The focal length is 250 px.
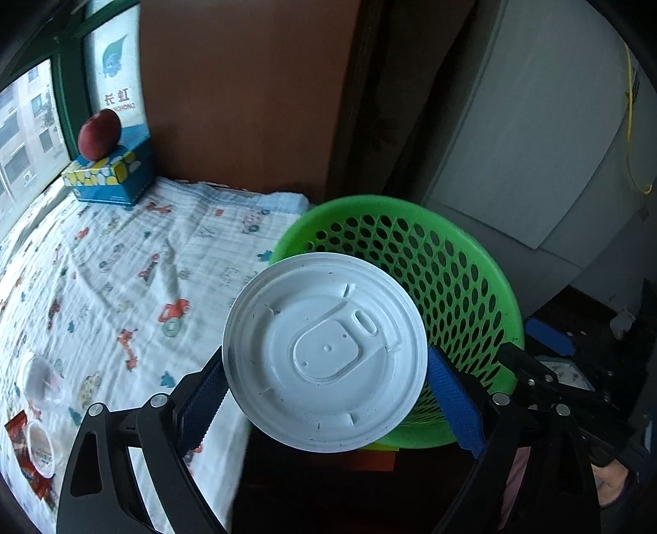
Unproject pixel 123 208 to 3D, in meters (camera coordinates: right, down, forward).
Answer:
(-0.341, -0.119, 0.307)

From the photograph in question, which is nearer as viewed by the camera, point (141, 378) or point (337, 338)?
point (337, 338)

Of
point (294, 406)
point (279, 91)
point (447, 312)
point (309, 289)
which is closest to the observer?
point (294, 406)

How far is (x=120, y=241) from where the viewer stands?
27.1 centimetres

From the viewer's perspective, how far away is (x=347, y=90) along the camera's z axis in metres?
0.214

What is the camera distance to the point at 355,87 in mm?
217

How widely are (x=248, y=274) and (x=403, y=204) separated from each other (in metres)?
0.201

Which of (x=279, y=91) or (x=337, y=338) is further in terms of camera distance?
(x=279, y=91)

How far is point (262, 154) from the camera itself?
0.961 ft

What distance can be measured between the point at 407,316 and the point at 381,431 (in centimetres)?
5.6

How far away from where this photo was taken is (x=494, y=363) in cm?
22.2

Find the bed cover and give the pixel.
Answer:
[103,288]

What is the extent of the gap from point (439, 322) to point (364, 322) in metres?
0.278

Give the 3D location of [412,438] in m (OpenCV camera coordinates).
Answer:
(0.059, 0.109, 0.143)

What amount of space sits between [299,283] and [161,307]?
0.195 meters

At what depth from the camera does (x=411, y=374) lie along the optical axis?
0.344 feet

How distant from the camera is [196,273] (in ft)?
0.836

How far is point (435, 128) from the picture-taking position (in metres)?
0.459
